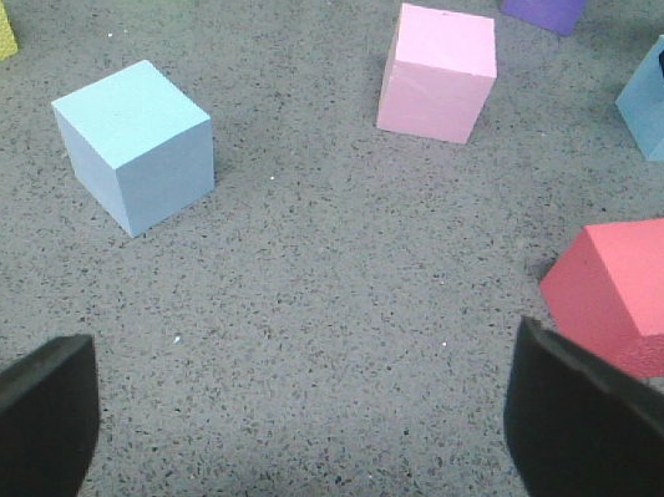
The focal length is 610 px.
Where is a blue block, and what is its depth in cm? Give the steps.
Pixel: (136, 136)
Opposite edges: (102, 79), (180, 208)
Span in pixels = √((180 − 102)² + (208 − 79)²) = 151 px
Real span ≈ 8.2 cm
Distance = focal length × real span ÷ span in pixels = 610 × 8.2 ÷ 151 = 33.1 cm
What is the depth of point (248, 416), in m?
0.30
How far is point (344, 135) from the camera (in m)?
0.41
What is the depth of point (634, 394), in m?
0.08
